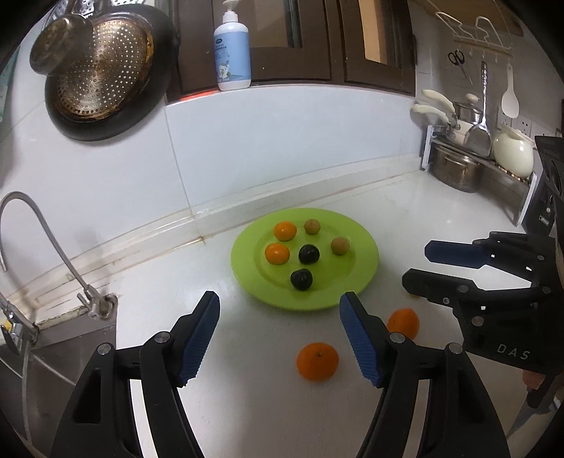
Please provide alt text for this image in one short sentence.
A black gripper is held over a white kitchen counter with round fruit and a green plate.

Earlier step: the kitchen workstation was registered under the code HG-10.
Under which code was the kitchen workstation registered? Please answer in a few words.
The code HG-10.

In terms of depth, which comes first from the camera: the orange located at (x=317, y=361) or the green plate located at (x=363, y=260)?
orange

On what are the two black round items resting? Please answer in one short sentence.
The two black round items are resting on a green plate.

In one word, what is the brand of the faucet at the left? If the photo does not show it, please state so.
Unknown

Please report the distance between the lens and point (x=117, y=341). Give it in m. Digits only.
0.221

